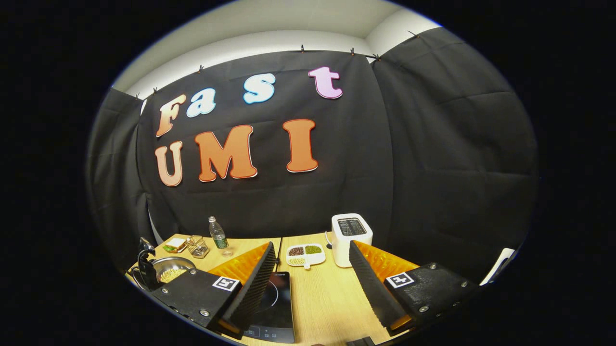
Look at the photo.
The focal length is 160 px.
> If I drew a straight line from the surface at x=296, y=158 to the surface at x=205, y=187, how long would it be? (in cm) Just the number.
55.8
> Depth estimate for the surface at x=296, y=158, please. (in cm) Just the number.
78.7
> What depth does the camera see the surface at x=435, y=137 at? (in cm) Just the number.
55.8
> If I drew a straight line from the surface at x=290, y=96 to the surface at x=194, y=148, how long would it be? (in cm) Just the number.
65.1
